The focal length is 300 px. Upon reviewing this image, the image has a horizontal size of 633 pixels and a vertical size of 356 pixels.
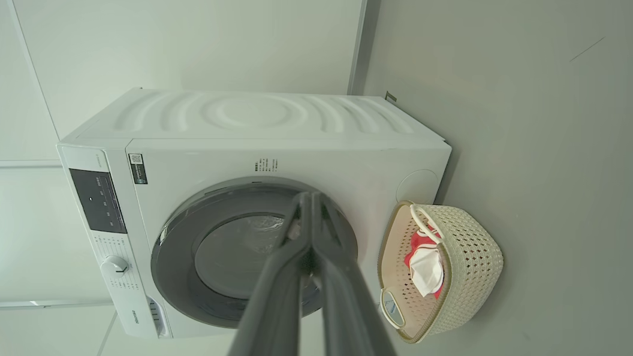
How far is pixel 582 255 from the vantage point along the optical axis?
436 mm

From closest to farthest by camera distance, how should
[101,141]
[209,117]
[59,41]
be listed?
[101,141] < [209,117] < [59,41]

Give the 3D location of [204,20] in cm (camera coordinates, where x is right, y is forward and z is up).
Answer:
(-34.8, 92.6, 49.0)

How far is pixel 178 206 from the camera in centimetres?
58.8

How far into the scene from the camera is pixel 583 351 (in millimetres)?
409

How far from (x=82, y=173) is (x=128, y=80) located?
1.970ft

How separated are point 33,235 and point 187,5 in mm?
1131

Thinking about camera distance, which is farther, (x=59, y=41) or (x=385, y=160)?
(x=59, y=41)

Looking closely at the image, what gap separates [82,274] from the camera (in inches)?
49.57

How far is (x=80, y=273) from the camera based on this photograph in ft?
4.12

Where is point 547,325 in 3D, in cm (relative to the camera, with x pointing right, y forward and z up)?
(37.5, 46.9, -23.8)

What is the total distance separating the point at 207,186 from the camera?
1.901ft

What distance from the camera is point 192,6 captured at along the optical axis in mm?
901

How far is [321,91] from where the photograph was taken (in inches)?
43.83

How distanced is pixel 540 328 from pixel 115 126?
0.86 m

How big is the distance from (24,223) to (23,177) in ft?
0.74

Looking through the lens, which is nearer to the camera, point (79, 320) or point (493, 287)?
point (493, 287)

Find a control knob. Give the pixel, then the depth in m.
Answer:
[114,265], 0.592 m
